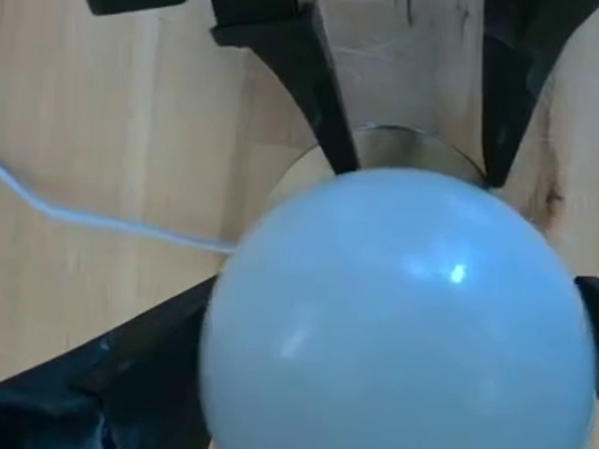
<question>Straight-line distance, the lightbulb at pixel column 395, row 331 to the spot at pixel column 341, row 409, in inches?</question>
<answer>0.5 in</answer>
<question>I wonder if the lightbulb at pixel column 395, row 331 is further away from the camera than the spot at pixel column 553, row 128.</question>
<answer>No</answer>
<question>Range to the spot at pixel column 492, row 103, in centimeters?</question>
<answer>17.7 cm</answer>
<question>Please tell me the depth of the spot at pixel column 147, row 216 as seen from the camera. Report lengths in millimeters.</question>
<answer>228 mm</answer>
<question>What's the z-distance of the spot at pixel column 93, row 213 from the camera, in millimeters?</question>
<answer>231 mm</answer>
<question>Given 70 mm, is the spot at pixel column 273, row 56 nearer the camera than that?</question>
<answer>No</answer>
